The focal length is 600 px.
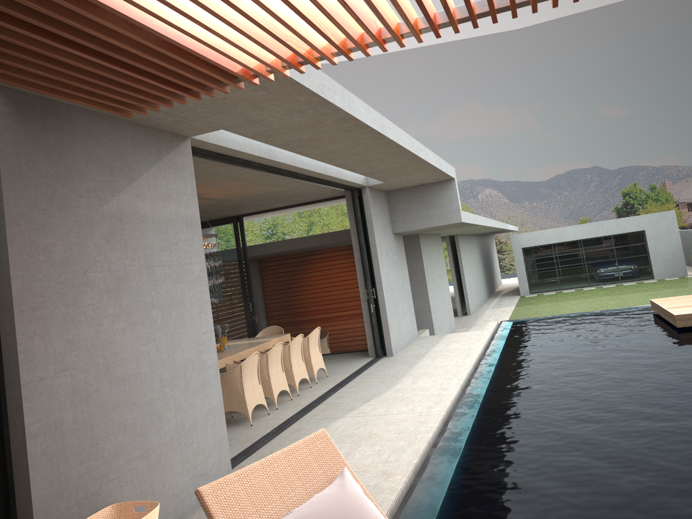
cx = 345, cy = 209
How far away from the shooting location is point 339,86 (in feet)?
18.6

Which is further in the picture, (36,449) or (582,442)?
(582,442)

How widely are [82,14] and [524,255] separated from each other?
26367 millimetres

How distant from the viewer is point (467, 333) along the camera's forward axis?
1280cm

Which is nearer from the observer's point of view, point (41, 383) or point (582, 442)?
point (41, 383)

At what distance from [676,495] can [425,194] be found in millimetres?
8958

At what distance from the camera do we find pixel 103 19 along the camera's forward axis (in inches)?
107

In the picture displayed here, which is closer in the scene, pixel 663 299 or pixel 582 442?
pixel 582 442

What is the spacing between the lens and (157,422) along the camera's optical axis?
467cm

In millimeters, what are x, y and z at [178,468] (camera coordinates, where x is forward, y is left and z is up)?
(4821, 1350, -2093)

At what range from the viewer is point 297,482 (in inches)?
91.9

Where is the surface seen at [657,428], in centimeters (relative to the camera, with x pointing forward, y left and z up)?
(527, -275, -193)

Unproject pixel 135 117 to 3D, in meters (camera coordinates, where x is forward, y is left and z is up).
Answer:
(4.91, 1.73, 0.76)

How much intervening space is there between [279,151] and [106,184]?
3417mm

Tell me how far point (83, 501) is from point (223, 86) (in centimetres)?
285

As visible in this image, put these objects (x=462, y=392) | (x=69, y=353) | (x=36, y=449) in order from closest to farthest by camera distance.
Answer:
(x=36, y=449)
(x=69, y=353)
(x=462, y=392)

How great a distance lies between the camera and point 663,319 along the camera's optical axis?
10867mm

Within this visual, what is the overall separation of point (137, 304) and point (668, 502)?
399 cm

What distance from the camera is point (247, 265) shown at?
13.2 metres

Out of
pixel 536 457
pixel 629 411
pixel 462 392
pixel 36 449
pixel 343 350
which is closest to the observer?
pixel 36 449

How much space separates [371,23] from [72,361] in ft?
9.55

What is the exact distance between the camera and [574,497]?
4.15 meters

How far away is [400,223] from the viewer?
41.9 ft
